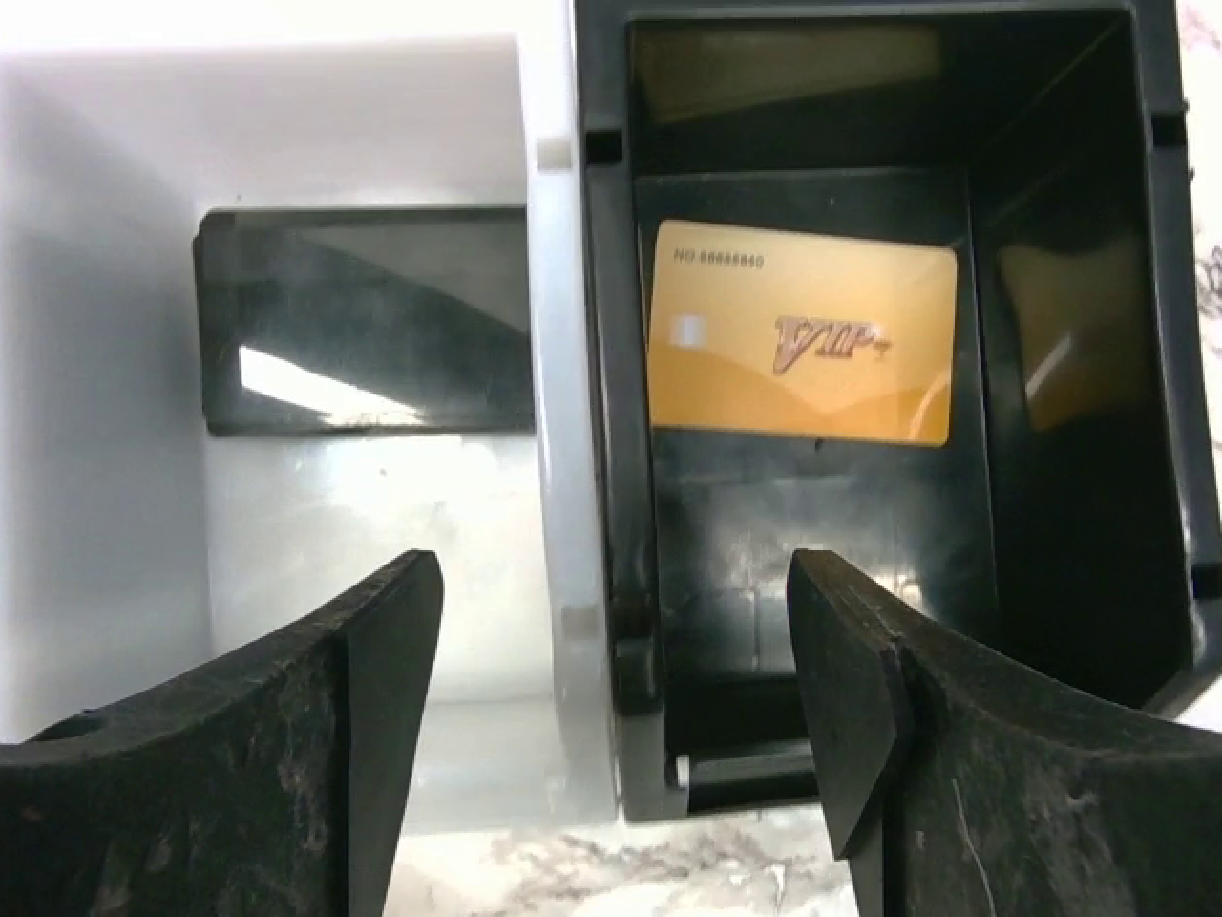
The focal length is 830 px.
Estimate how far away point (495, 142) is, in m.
0.191
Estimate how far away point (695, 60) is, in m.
0.175
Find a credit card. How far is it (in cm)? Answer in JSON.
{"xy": [800, 325], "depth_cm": 23.5}
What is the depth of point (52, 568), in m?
0.163
